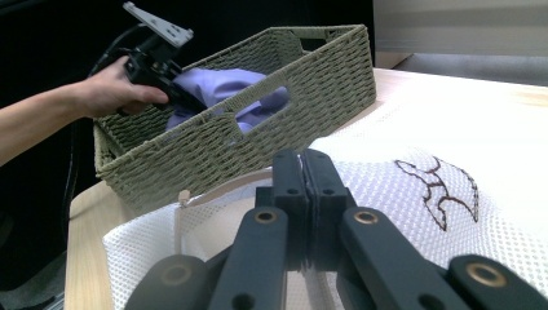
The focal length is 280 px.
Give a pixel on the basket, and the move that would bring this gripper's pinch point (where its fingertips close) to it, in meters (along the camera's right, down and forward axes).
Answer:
(304,97), offset (0.032, -0.081, 0.255)

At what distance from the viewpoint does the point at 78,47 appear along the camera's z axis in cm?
88.6

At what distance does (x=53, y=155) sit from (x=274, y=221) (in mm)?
1190

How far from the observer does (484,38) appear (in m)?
1.166

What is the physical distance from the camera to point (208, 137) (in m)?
0.320

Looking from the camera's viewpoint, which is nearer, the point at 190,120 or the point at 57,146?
the point at 190,120

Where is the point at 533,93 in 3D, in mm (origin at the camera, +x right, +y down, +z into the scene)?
(311, -73, 334)

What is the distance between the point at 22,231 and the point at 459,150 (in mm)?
1370

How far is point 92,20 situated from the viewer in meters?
0.873

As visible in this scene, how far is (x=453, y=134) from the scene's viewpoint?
0.319 m

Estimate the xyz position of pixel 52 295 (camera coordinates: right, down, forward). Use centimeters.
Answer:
(-96.1, 61.2, 121.2)

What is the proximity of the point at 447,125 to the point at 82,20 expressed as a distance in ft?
3.396

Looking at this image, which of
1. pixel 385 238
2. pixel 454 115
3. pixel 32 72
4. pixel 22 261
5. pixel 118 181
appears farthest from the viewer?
pixel 22 261

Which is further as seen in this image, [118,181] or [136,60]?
[136,60]

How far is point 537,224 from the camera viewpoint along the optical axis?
0.214 metres

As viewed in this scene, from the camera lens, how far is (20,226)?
101.6cm

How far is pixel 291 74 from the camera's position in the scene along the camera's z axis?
0.349 meters

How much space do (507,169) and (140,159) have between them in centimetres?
35.7

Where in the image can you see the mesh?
(415, 213)
